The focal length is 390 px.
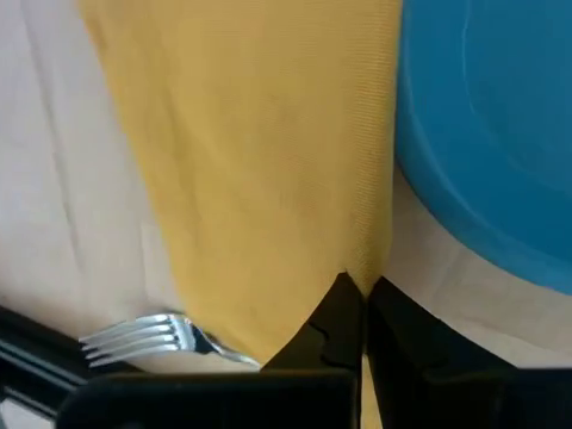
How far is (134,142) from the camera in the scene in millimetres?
158

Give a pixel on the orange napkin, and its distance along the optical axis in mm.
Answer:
(257,155), 135 mm

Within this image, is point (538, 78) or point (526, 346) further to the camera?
point (526, 346)

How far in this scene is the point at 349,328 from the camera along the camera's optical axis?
0.071 meters

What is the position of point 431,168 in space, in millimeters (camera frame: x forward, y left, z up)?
(95, -37, 12)

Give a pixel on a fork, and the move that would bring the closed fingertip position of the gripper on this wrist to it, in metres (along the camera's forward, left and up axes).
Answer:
(145,337), offset (0.104, 0.094, -0.046)

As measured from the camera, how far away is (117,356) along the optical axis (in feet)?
0.754

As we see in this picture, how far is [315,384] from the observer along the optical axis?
35mm

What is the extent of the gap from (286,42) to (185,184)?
7.1cm

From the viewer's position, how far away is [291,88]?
118 mm

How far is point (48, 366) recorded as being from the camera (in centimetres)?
24.4

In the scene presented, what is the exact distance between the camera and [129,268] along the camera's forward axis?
0.192 metres

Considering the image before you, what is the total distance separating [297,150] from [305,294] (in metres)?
0.056

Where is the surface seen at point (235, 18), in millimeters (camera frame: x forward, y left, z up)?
(118, 15, 59)

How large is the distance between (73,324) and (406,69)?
0.236 meters

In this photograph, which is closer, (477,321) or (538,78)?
(538,78)

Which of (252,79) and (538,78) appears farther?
(252,79)

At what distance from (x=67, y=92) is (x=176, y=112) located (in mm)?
48

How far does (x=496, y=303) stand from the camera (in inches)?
4.87
